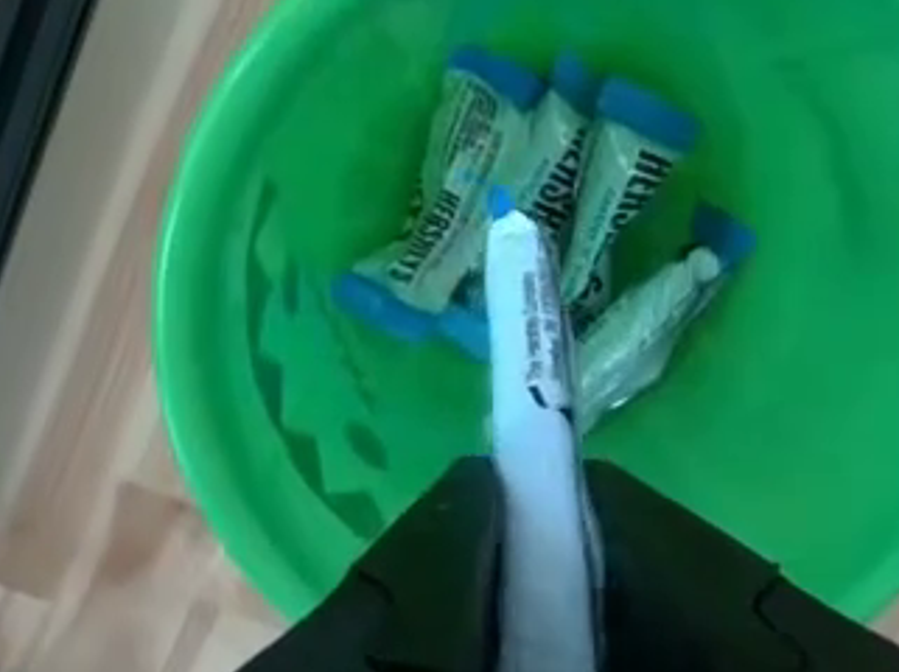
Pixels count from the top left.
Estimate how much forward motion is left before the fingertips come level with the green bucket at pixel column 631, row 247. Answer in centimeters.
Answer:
18 centimeters.
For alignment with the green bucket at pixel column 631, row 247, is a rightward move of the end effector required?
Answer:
Yes.
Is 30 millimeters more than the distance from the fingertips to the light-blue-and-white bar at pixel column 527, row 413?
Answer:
Yes.
